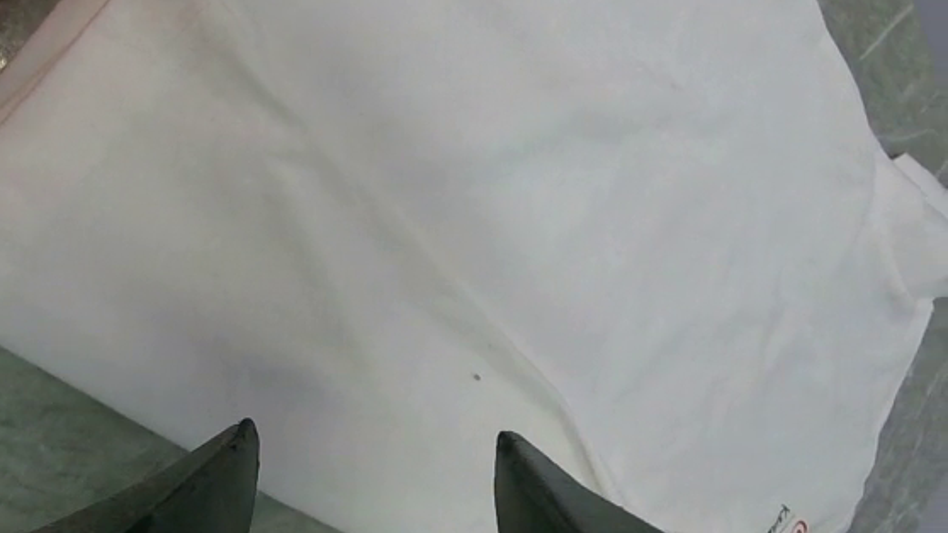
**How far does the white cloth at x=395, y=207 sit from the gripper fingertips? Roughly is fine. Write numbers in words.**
six inches

